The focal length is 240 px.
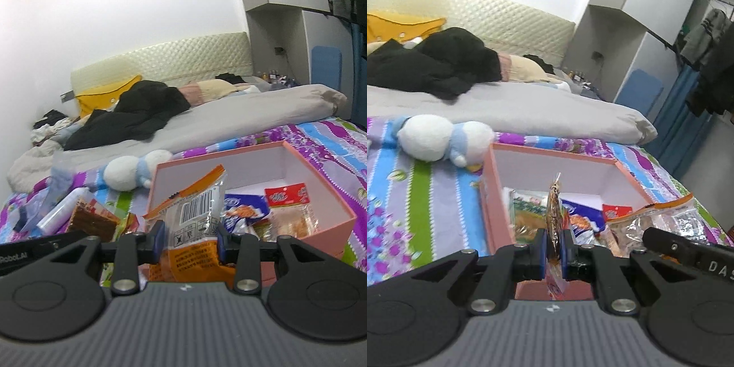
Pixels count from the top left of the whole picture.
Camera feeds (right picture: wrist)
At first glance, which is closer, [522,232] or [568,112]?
[522,232]

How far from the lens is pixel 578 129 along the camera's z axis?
0.861 metres

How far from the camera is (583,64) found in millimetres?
2121

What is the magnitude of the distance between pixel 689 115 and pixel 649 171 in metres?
1.670

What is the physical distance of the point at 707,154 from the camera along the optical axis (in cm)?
207.6

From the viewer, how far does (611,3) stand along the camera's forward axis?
147.3 cm

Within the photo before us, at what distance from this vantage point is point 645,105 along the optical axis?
1762mm

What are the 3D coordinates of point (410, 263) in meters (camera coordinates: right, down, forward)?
(-0.221, 0.127, 0.312)

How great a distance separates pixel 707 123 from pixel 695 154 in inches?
15.11

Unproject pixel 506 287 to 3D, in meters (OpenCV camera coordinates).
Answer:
(-0.014, 0.033, 0.070)

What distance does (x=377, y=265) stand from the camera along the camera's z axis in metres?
0.282

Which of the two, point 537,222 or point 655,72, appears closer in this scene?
point 537,222

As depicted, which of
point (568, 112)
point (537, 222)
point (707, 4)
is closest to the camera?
point (537, 222)

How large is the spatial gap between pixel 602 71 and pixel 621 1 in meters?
0.796

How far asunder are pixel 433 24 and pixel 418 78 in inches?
42.10

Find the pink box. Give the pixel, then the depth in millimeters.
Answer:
(548, 153), 523 millimeters

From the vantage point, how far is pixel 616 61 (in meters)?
1.962

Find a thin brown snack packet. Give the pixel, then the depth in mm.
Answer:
(554,215), 155 mm

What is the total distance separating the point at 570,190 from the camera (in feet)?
2.023
